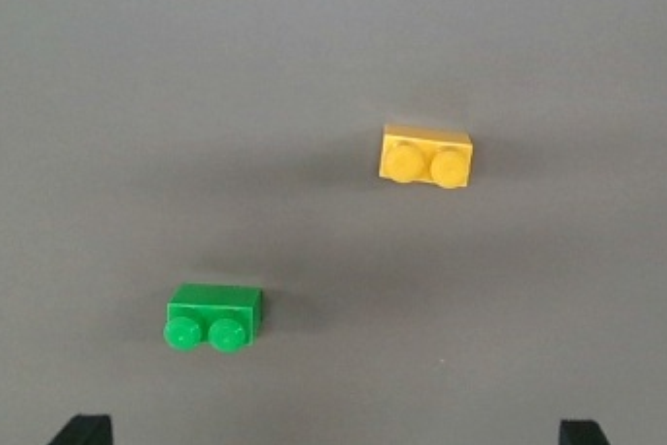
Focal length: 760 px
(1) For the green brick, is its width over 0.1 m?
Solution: no
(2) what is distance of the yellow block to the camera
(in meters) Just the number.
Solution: 0.520
